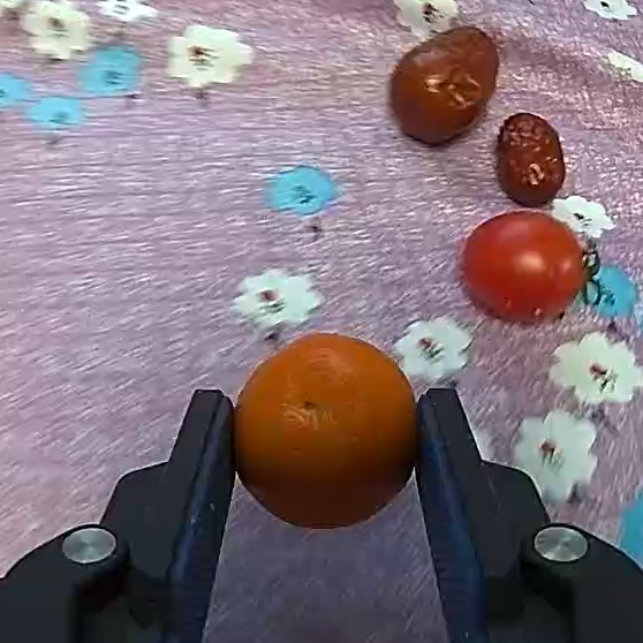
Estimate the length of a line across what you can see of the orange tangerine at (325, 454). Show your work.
Real size: about 3.4 cm
Opposite edges: (325, 333), (325, 528)
Apparent size = 528 - 333 = 195 px
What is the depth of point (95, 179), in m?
0.208
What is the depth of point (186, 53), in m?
0.236
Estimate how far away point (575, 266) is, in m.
0.181
